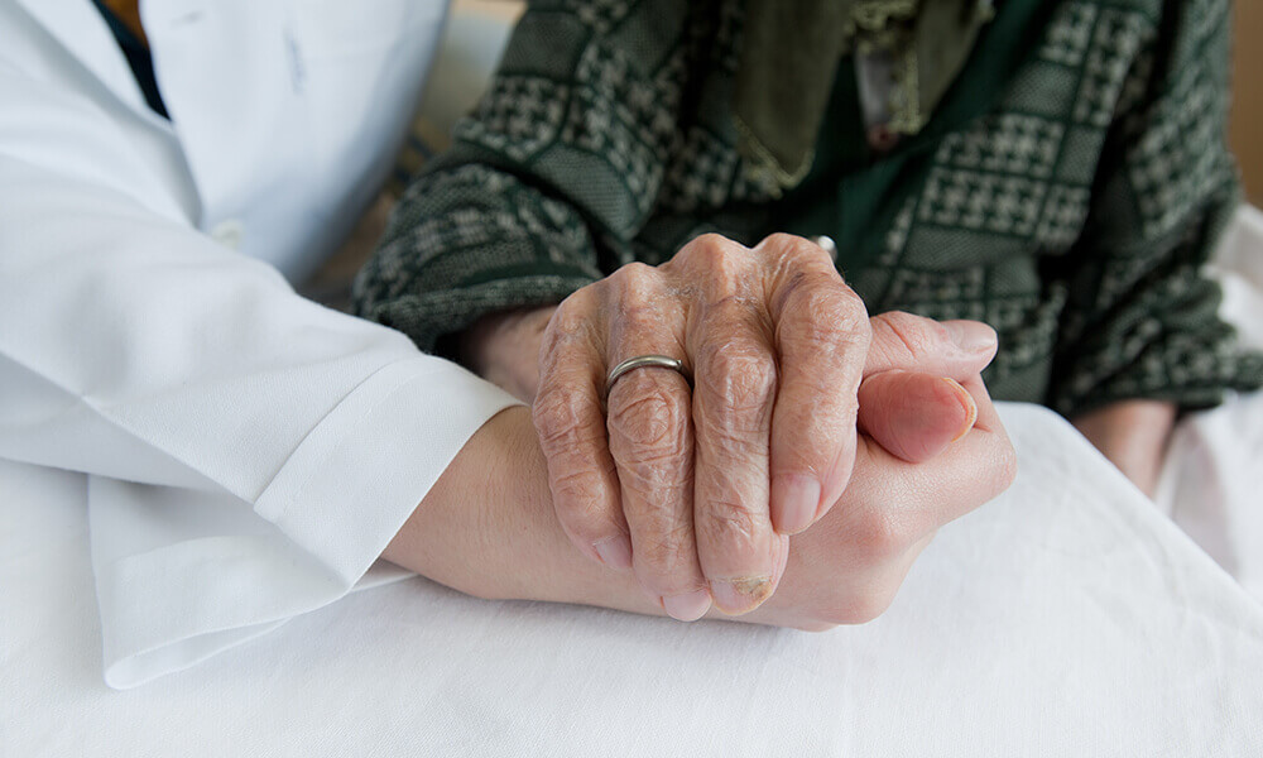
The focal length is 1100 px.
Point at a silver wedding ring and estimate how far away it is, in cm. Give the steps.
Location: (643, 365)
Edge pixels: (605, 378), (682, 361)
Apparent size = √((682 − 605)² + (378 − 361)²) = 79 px
Physical size ≈ 2.0 cm
Distance from the camera = focal length × physical size ÷ apparent size = 1100 × 2.0 ÷ 79 = 27.8 cm
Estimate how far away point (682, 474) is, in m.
0.267
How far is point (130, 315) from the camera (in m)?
0.317
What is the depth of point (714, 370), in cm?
26.9
